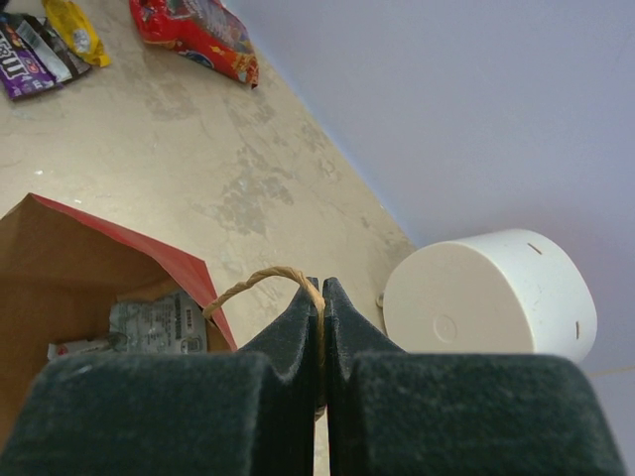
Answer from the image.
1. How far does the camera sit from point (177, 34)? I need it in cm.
~59.3 centimetres
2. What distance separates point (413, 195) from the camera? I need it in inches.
~29.0 inches
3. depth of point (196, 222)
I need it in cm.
~54.7 centimetres
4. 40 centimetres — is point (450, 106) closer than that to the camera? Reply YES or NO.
NO
